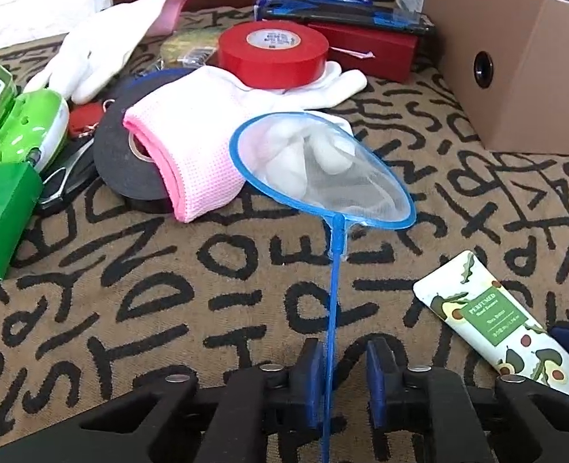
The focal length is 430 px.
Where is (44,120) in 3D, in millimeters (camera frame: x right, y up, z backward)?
(-139, 63, -213)

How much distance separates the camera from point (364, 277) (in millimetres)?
194

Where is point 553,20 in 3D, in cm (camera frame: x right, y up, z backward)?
(14.4, 12.1, -18.4)

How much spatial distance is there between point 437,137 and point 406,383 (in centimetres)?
20.9

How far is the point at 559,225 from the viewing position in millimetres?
219

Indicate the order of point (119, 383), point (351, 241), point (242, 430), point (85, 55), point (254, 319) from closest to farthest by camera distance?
point (242, 430) → point (119, 383) → point (254, 319) → point (351, 241) → point (85, 55)

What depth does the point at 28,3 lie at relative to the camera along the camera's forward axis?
385 mm

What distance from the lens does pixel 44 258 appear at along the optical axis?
0.20m

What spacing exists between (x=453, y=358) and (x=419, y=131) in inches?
6.30

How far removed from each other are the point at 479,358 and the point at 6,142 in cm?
27.1

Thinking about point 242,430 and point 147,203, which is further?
point 147,203

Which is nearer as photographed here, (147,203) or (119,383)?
(119,383)

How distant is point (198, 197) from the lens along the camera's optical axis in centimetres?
20.4

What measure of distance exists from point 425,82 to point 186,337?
26.3 centimetres

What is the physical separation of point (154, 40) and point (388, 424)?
35.3cm

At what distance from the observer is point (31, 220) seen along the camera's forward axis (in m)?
0.21

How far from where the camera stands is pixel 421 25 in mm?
296

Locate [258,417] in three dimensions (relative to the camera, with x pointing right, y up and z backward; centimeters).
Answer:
(-0.6, -3.6, -7.8)

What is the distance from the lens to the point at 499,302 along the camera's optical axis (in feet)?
0.56

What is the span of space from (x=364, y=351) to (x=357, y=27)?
0.24 metres

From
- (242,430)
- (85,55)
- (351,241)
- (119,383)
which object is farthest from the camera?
(85,55)

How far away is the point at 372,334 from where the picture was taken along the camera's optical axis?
0.574 feet

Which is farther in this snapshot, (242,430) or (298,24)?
(298,24)
